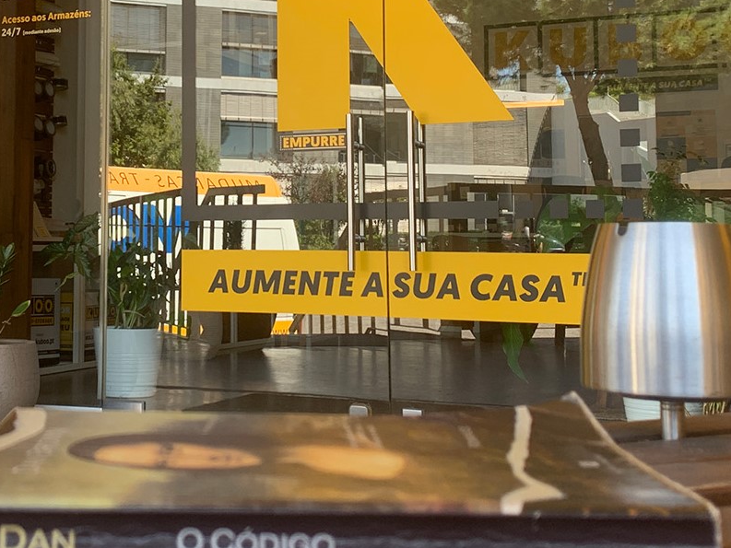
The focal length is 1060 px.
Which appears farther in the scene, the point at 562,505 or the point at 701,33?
the point at 701,33

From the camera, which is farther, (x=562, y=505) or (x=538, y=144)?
(x=538, y=144)

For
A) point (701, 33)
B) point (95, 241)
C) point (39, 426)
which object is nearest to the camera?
point (39, 426)

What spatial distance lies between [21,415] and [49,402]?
3990mm

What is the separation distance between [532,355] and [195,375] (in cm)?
137

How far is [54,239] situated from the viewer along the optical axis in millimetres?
4778

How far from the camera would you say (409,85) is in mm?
4164

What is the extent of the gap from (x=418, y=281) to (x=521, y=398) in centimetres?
58

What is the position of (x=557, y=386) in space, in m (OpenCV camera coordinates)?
(0.70, 0.41, 4.07)

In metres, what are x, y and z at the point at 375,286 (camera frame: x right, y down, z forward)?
(0.03, 0.05, 4.18)

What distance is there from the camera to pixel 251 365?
4320mm

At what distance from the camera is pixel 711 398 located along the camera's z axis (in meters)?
1.12

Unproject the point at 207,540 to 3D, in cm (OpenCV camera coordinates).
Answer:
(-9, 15, 59)

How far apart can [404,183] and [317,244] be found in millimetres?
420

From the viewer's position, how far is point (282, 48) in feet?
14.1

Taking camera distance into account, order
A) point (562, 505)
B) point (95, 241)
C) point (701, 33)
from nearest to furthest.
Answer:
point (562, 505) → point (701, 33) → point (95, 241)

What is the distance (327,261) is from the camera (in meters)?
4.22

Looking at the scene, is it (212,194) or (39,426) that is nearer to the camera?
(39,426)

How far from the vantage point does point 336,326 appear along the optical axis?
424 centimetres

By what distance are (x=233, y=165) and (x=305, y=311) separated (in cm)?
69

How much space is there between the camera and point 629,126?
3995 millimetres

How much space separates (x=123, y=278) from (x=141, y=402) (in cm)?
54

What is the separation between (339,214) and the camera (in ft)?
13.8
